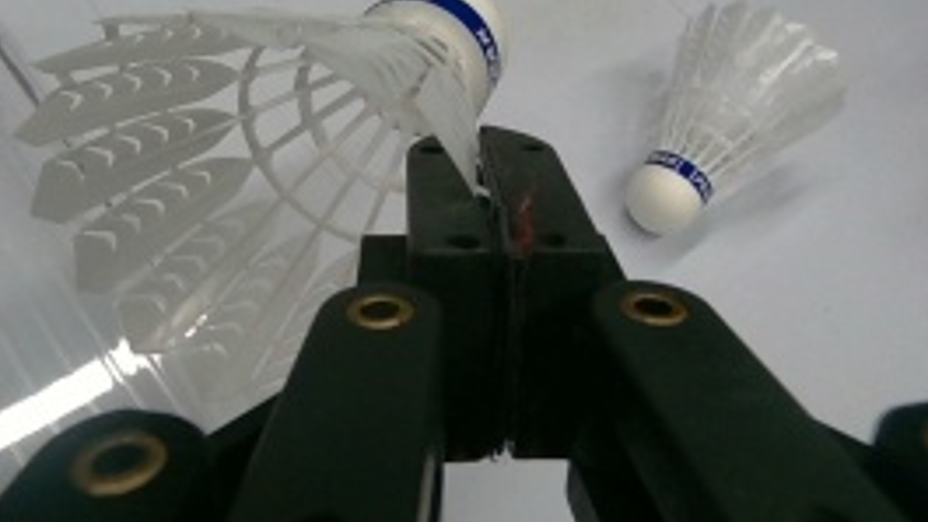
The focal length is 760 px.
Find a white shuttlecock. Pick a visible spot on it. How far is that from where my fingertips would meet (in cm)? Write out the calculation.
Where the fingertips would meet: at (469, 209), depth ≈ 10.8 cm
White shuttlecock: at (758, 82), depth ≈ 25.5 cm
Ahead = object depth - fingertip depth = 25.5 - 10.8 = 14.7 cm
Right of the fingertips ≈ 10.4 cm
Down from the fingertips ≈ -4.9 cm
Total distance = sqrt(ahead^2 + right^2 + down^2) = sqrt(14.7^2 + 10.4^2 + (-4.9)^2) = 18.7 cm
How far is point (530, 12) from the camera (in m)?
0.314
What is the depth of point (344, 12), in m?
0.293
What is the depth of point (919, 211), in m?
0.303
